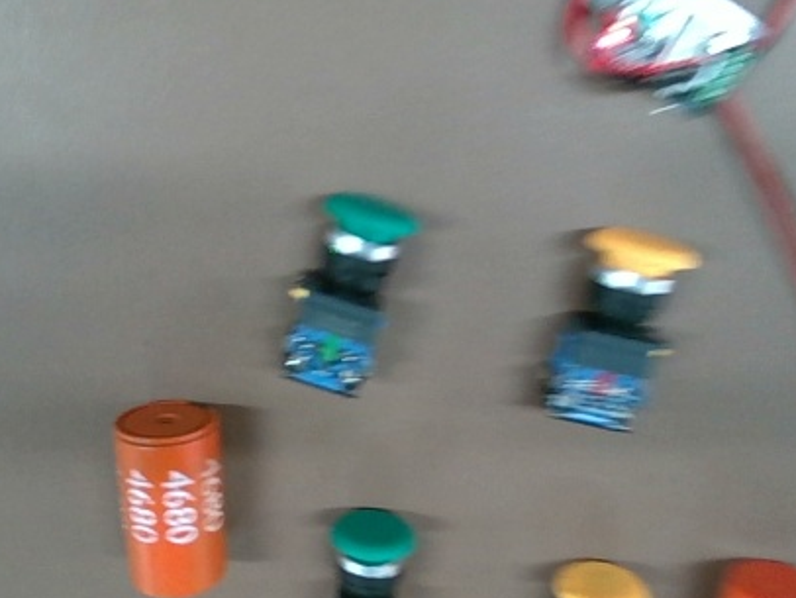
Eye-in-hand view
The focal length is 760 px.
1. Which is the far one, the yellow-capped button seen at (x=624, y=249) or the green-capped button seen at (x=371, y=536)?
I'd go with the green-capped button.
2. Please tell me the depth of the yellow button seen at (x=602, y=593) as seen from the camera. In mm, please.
Approximately 344 mm.
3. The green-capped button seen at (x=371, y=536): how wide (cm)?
Somewhere near 3.8 cm.
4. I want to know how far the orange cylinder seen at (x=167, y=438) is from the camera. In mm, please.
I'd estimate 322 mm.
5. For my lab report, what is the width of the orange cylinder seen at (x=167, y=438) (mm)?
Looks like 45 mm.
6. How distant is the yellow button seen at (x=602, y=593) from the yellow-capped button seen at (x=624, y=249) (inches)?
roughly 6.2 in
